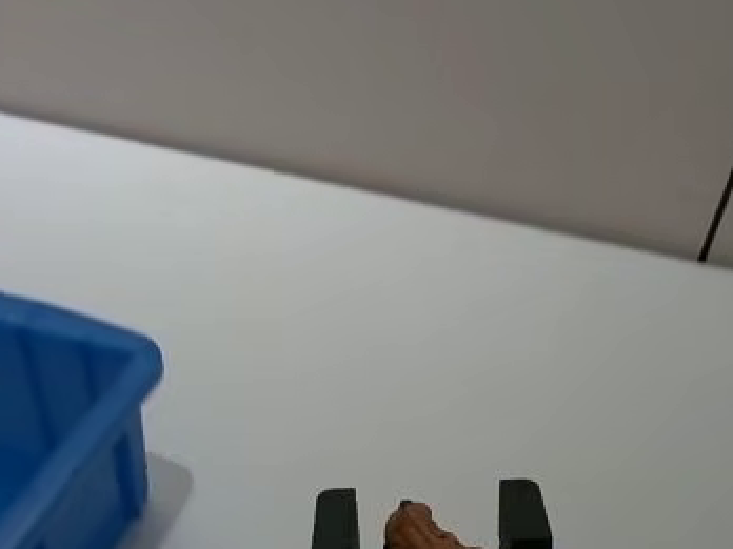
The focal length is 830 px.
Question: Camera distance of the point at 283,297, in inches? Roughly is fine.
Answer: About 17 in from the camera.

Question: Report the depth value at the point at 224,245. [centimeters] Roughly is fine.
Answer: I'd estimate 47 cm.

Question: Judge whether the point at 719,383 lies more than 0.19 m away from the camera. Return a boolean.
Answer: true

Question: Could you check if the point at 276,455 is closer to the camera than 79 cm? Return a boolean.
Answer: true

